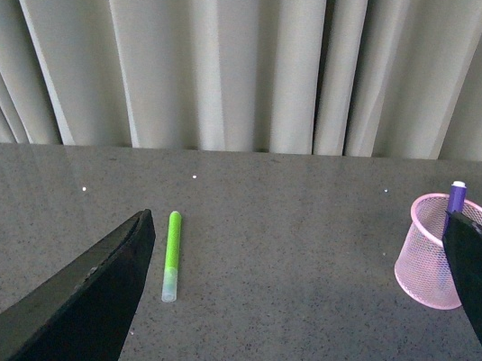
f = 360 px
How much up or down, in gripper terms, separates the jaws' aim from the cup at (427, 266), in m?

0.227 m down.

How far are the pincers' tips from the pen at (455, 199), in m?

0.358 m.

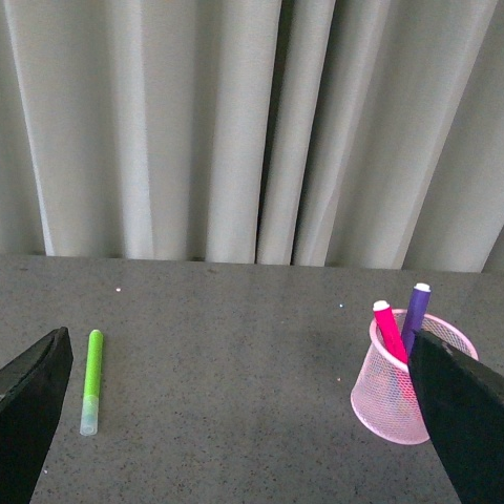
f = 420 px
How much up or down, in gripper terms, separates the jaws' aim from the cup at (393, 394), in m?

0.223 m down.

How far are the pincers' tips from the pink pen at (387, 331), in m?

0.309 m.

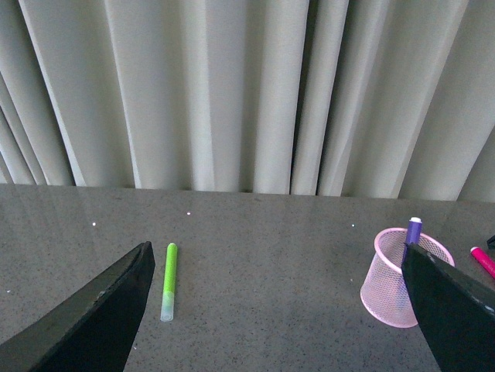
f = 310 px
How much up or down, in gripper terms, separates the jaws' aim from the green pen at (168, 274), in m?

0.255 m down.

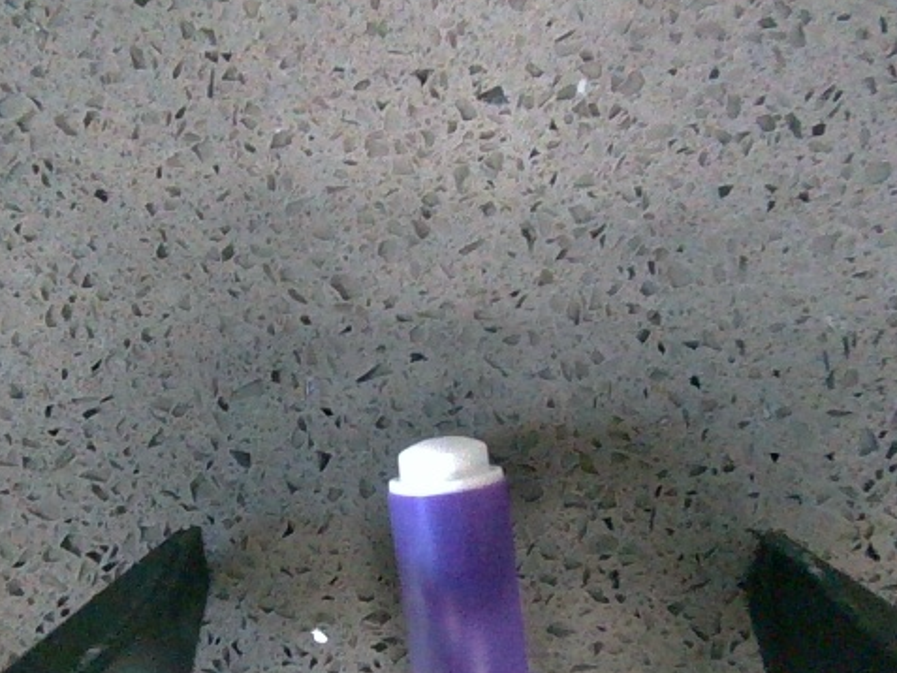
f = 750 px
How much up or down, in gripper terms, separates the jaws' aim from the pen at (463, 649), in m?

0.003 m down.

